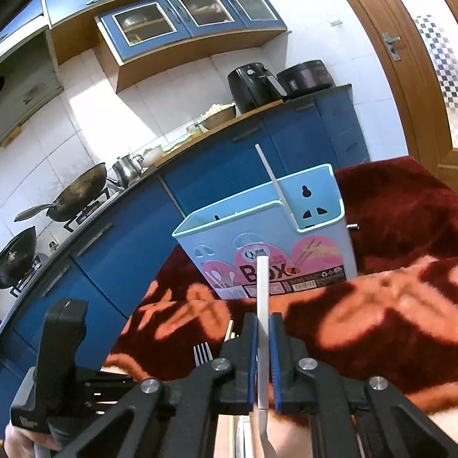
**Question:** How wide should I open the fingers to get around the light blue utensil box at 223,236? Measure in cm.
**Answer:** about 12.7cm

